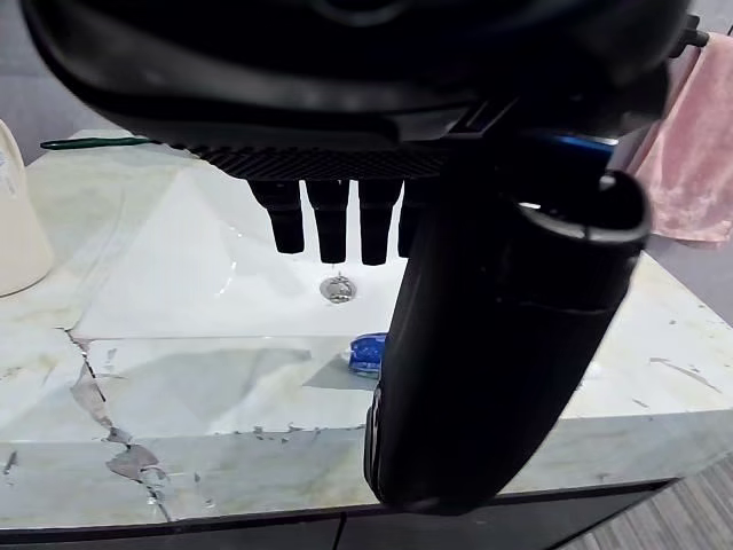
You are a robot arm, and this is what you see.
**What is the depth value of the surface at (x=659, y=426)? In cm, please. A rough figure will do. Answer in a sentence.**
The range from the camera to the surface at (x=659, y=426) is 27 cm.

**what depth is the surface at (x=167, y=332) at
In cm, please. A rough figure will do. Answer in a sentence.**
The distance between the lens and the surface at (x=167, y=332) is 28 cm.

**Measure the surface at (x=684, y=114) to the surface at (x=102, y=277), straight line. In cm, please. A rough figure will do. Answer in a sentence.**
The straight-line distance between the surface at (x=684, y=114) and the surface at (x=102, y=277) is 84 cm.

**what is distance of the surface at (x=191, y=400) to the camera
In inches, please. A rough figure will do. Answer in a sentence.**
The surface at (x=191, y=400) has a depth from the camera of 9 in.

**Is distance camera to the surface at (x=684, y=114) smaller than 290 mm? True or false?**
false

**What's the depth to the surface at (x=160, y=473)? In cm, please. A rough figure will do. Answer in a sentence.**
The estimated depth of the surface at (x=160, y=473) from the camera is 23 cm.

